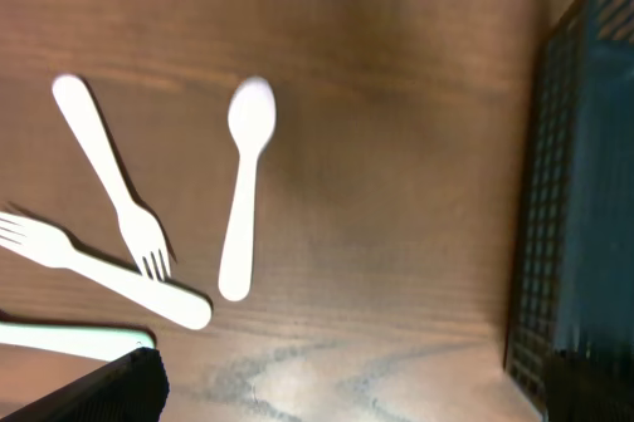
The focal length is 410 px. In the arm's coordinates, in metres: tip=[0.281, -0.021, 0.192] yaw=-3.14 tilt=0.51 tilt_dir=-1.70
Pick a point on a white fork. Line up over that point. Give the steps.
White fork: pixel (141, 231)
Going straight down, the gripper lands at: (327, 287)
Error right in the image ≈ -0.132 m
Error up in the image ≈ 0.039 m
Image right, in the arm's axes = (cos(yaw), sin(yaw)) = (cos(-3.14), sin(-3.14)) = (-1.000, -0.002)
Image up, in the arm's axes = (-sin(yaw), cos(yaw)) = (0.002, -1.000)
Move = error right * image right + error up * image up = -0.132 * (-1.000, -0.002) + 0.039 * (0.002, -1.000) = (0.132, -0.039) m
New position = tip + move = (0.281, -0.021) + (0.132, -0.039) = (0.413, -0.060) m
Length of the move = sqrt(0.132^2 + (-0.039)^2) = 0.138 m
Lined up before the move (within 0.02 m)? 0.138 >= 0.02, so no
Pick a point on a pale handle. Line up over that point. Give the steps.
Pale handle: pixel (97, 343)
Going straight down, the gripper lands at: (327, 287)
Error right in the image ≈ -0.161 m
Error up in the image ≈ -0.040 m
Image right, in the arm's axes = (cos(yaw), sin(yaw)) = (cos(-3.14), sin(-3.14)) = (-1.000, -0.002)
Image up, in the arm's axes = (-sin(yaw), cos(yaw)) = (0.002, -1.000)
Move = error right * image right + error up * image up = -0.161 * (-1.000, -0.002) + (-0.040) * (0.002, -1.000) = (0.161, 0.040) m
New position = tip + move = (0.281, -0.021) + (0.161, 0.040) = (0.442, 0.019) m
Length of the move = sqrt(0.161^2 + 0.040^2) = 0.166 m
Lined up before the move (within 0.02 m)? 0.166 >= 0.02, so no
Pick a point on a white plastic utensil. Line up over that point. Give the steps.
White plastic utensil: pixel (250, 117)
Going straight down, the gripper lands at: (327, 287)
Error right in the image ≈ -0.057 m
Error up in the image ≈ 0.121 m
Image right, in the arm's axes = (cos(yaw), sin(yaw)) = (cos(-3.14), sin(-3.14)) = (-1.000, -0.002)
Image up, in the arm's axes = (-sin(yaw), cos(yaw)) = (0.002, -1.000)
Move = error right * image right + error up * image up = -0.057 * (-1.000, -0.002) + 0.121 * (0.002, -1.000) = (0.057, -0.121) m
New position = tip + move = (0.281, -0.021) + (0.057, -0.121) = (0.338, -0.142) m
Length of the move = sqrt(0.057^2 + (-0.121)^2) = 0.134 m
Lined up before the move (within 0.02 m)? 0.134 >= 0.02, so no
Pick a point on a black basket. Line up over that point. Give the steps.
Black basket: pixel (630, 290)
Going straight down, the gripper lands at: (327, 287)
Error right in the image ≈ 0.229 m
Error up in the image ≈ -0.001 m
Image right, in the arm's axes = (cos(yaw), sin(yaw)) = (cos(-3.14), sin(-3.14)) = (-1.000, -0.002)
Image up, in the arm's axes = (-sin(yaw), cos(yaw)) = (0.002, -1.000)
Move = error right * image right + error up * image up = 0.229 * (-1.000, -0.002) + (-0.001) * (0.002, -1.000) = (-0.229, 0.001) m
New position = tip + move = (0.281, -0.021) + (-0.229, 0.001) = (0.052, -0.020) m
Length of the move = sqrt((-0.229)^2 + 0.001^2) = 0.229 m
Lined up before the move (within 0.02 m)? 0.229 >= 0.02, so no
